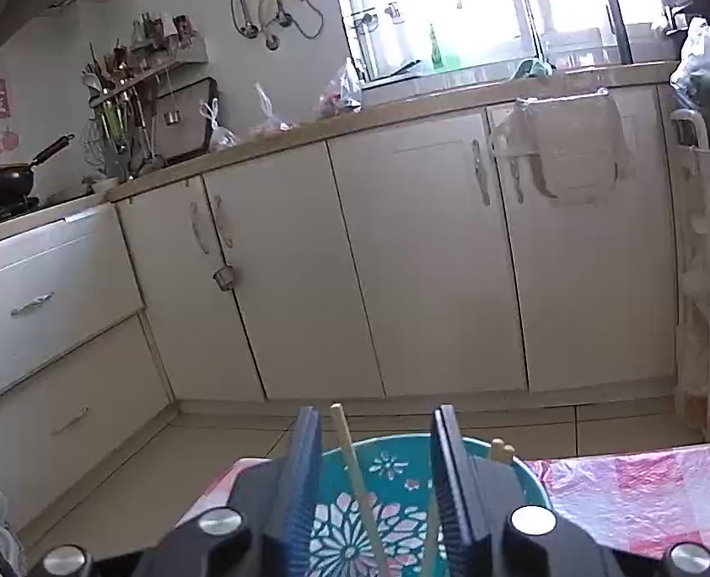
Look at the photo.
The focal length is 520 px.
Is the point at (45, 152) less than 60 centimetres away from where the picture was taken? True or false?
False.
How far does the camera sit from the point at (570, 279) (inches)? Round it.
42 inches.
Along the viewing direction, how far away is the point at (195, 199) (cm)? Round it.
134 centimetres.
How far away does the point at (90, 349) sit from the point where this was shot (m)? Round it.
1.33 metres.
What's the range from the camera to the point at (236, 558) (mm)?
73 millimetres.
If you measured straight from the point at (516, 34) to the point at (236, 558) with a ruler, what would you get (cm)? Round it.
172 centimetres.
